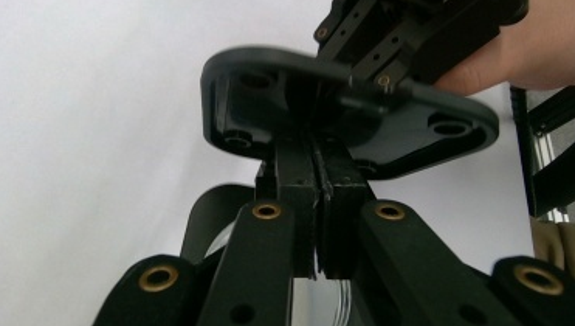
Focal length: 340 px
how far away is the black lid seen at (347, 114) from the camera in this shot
3.6 inches
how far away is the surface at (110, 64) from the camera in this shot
9.5 inches
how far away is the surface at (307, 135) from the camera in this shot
4.0 inches
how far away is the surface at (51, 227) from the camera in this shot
7.3 inches
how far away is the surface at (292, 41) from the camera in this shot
11.6 inches
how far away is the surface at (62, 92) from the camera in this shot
8.8 inches
